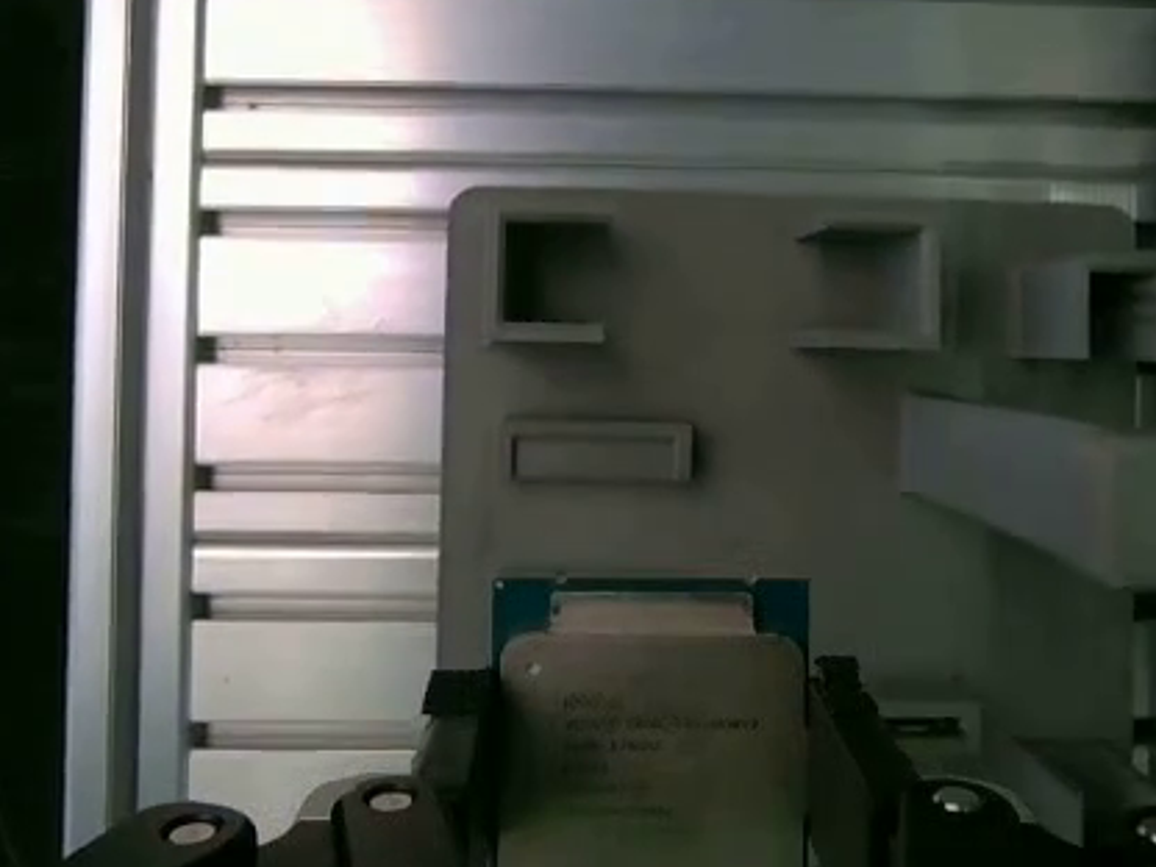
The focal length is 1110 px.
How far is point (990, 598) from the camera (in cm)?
34.3
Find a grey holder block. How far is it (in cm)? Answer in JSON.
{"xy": [1135, 507], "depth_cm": 20.4}
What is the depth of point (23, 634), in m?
1.155
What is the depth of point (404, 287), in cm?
34.8
